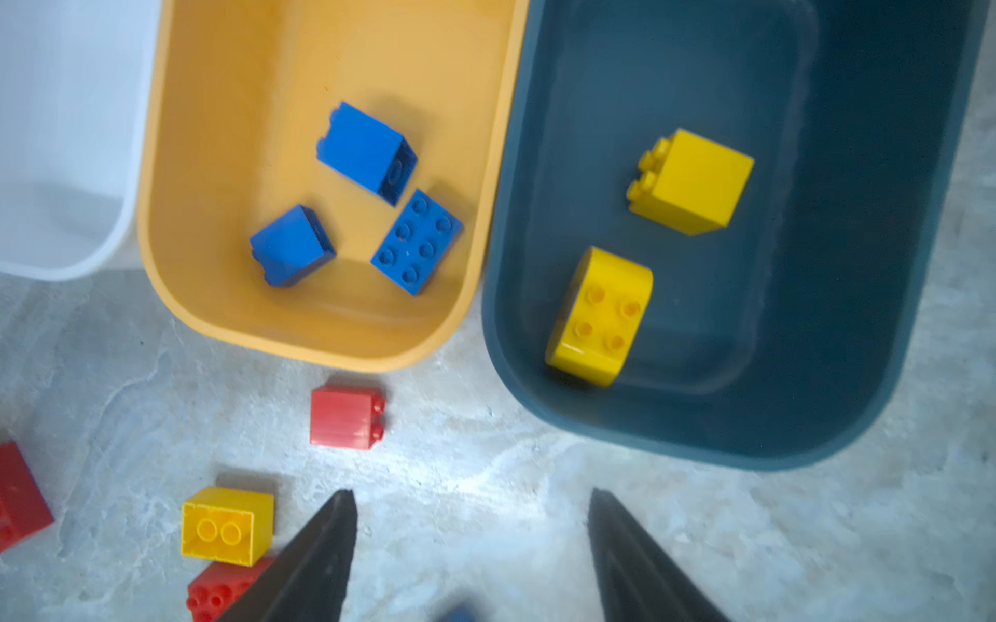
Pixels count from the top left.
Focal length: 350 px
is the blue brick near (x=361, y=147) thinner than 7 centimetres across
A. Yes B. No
A. Yes
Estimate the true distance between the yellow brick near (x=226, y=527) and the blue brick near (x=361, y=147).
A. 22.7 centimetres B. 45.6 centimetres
A. 22.7 centimetres
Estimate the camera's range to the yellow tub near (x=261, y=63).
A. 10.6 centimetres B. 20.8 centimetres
B. 20.8 centimetres
